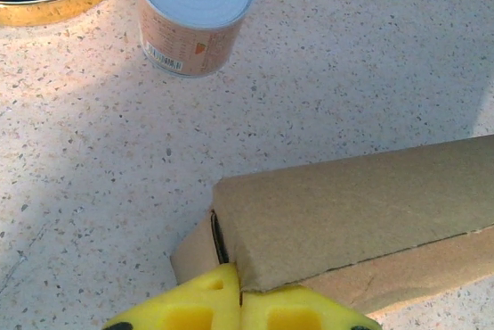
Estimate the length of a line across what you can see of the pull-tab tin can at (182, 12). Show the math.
Physical size ≈ 6.7 cm
Endpoints: (140, 12), (247, 12)
Size in the image = 247 − 140 = 107 px
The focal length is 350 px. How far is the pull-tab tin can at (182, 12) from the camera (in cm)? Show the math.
Depth = focal length × physical size / size in the image = 350 × 6.7 / 107 = 21.9 cm
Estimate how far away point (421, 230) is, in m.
0.10
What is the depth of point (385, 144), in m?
0.29
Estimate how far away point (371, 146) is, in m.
0.29
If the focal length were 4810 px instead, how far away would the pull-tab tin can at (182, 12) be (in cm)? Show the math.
Depth = focal length × physical size / size in the image = 4810 × 6.7 / 107 = 301.2 cm
